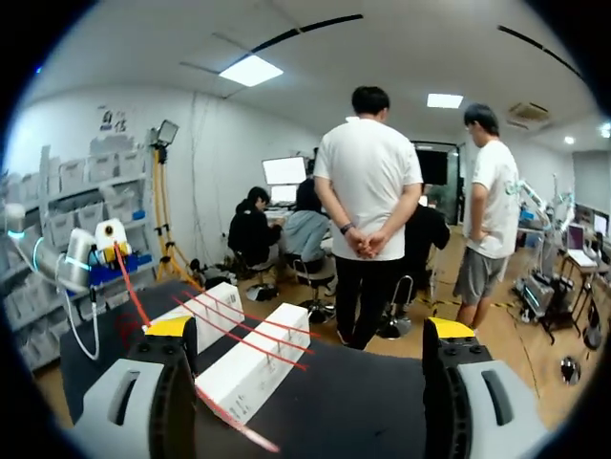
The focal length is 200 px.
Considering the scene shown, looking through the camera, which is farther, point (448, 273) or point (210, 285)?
point (448, 273)

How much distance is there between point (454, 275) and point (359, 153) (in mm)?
2338

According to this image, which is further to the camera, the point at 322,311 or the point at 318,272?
the point at 322,311

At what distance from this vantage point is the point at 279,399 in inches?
11.04

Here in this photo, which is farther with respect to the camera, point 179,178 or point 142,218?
point 179,178

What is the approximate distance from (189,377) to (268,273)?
248.5 cm

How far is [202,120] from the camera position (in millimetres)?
2341

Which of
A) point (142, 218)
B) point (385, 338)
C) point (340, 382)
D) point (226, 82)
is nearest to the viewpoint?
point (340, 382)

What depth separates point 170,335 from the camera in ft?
0.24

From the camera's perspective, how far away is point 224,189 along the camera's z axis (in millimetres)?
2930

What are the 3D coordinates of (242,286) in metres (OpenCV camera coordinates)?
(-0.815, 0.629, 2.268)

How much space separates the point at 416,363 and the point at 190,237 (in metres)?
2.88

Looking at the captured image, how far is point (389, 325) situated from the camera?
4.711 feet

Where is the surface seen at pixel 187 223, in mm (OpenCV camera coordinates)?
(-1695, -146, 2399)

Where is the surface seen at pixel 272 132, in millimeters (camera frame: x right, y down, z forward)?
(-788, -2087, 3727)

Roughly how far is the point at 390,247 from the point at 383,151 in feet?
1.42

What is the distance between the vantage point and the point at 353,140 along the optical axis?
2.701ft

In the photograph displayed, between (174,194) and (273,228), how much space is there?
5.025ft

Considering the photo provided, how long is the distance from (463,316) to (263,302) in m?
1.78

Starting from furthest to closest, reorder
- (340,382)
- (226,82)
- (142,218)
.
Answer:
(226,82) → (142,218) → (340,382)

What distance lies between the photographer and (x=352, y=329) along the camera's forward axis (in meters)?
1.26

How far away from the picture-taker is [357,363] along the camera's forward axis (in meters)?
0.36

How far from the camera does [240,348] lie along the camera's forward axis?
291 mm
